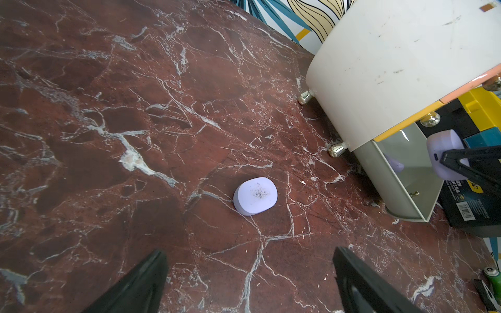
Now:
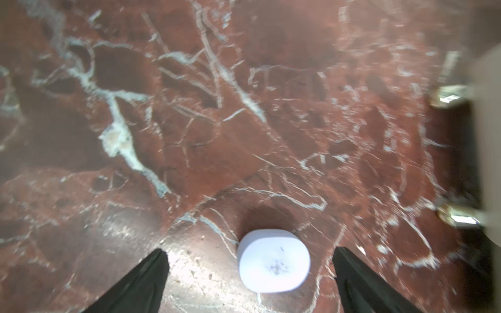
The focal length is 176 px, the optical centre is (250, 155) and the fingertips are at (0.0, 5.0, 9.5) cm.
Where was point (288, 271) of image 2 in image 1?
[266, 194]
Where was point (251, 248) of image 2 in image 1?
[241, 188]
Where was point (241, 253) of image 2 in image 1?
[237, 195]
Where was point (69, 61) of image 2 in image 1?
[87, 122]
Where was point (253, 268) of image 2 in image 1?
[246, 199]
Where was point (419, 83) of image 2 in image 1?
[290, 94]
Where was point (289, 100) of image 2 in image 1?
[229, 114]
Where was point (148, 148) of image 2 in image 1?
[154, 159]
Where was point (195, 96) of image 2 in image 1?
[175, 124]
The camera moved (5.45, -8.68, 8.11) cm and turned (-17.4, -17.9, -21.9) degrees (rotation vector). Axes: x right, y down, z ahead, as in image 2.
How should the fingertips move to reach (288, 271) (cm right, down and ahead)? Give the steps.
In image 1: (266, 194)
Lens distortion: small
Corrected for the turn = (266, 194) rotated by (17.4, 17.9, 21.9) degrees = (316, 156)
Shift in y = 156 - 271 = -115 px
Pixels from centre = 156 - 155 = 1 px
Depth = (focal length * move down - pixels from centre * move ahead) / shift = (176 * (-8.68) - 1 * 8.11) / (-115) = (-1527.68 - 8.11) / (-115) = -1535.79 / (-115) = 13.4 cm
Right of the camera: about 2.9 cm
Down from the camera: about 8.3 cm
From the fingertips = (right, down, depth) - fingertips = (2.9, 8.3, 13.4) - (0.0, 5.0, 9.5) = (2.9, 3.3, 3.9) cm
Would the fingertips close on that exact spot? no
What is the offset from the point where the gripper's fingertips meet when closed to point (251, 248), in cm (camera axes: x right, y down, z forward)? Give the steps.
In image 1: (241, 188)
Lens distortion: small
Corrected for the turn = (241, 188) rotated by (17.4, 17.9, 21.9) degrees = (294, 140)
Shift in y = 140 - 248 = -108 px
Pixels from centre = 140 - 155 = -15 px
Depth = (focal length * move down - pixels from centre * move ahead) / shift = (176 * (-8.68) - (-15) * 8.11) / (-108) = (-1527.68 - (-121.65)) / (-108) = -1406.03 / (-108) = 13.0 cm
Right of the camera: about 0.1 cm
Down from the camera: about 6.5 cm
From the fingertips = (right, down, depth) - fingertips = (0.1, 6.5, 13.0) - (0.0, 5.0, 9.5) = (0.1, 1.5, 3.5) cm
Would the fingertips close on that exact spot? no
